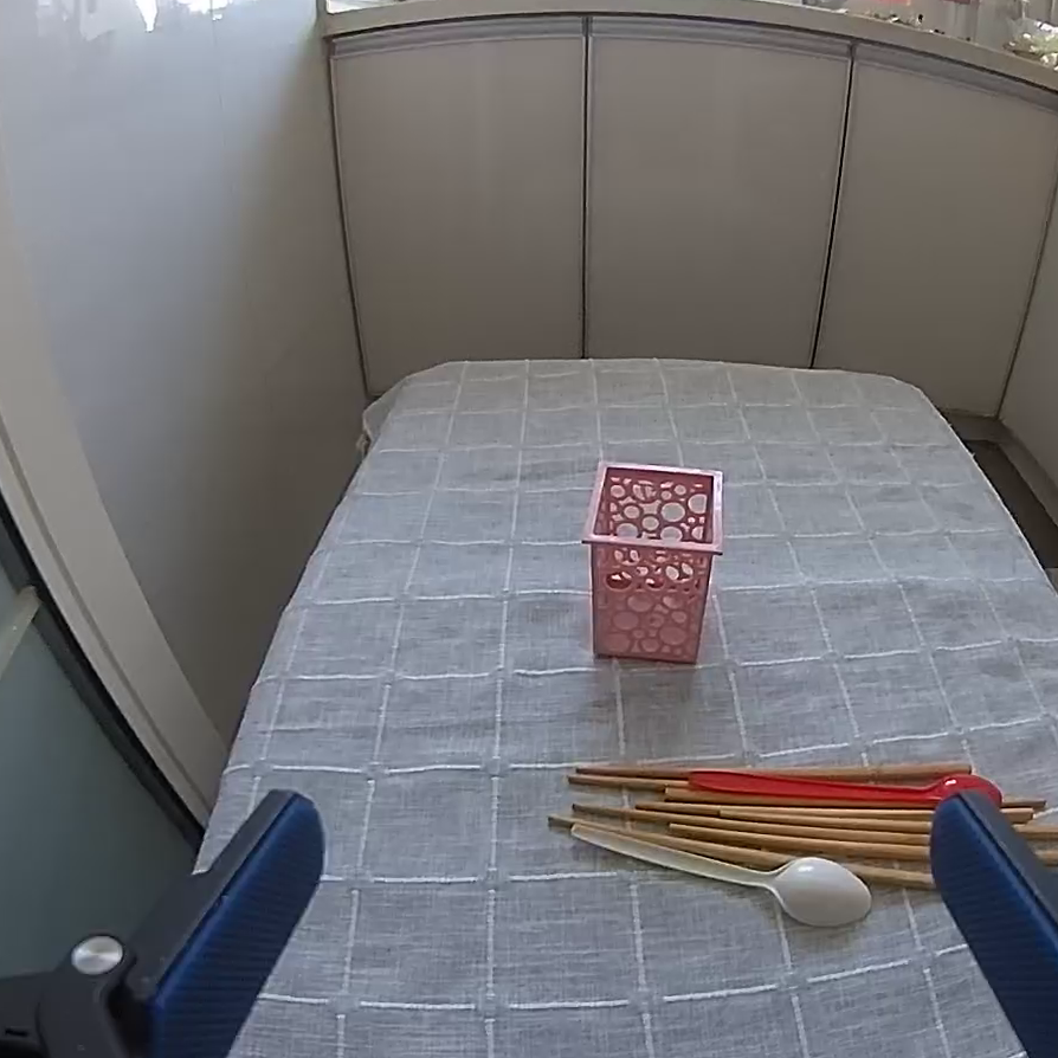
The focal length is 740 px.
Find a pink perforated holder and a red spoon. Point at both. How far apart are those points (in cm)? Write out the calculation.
Pink perforated holder: pixel (655, 579), depth ≈ 41.7 cm
Red spoon: pixel (847, 791), depth ≈ 39.0 cm
Offset in the image plane ≈ 16.2 cm
Depth offset = 41.7 − 39.0 = 2.7 cm
Total distance = √(offset in the image plane² + depth offset²) = √(16.2² + 2.7²) = 16.4 cm
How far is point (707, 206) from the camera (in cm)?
101.2
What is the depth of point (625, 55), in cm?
85.2
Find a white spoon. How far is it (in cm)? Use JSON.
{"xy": [776, 881], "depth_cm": 34.7}
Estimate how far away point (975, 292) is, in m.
1.09
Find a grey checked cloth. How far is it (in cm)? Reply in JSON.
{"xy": [540, 985], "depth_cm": 30.9}
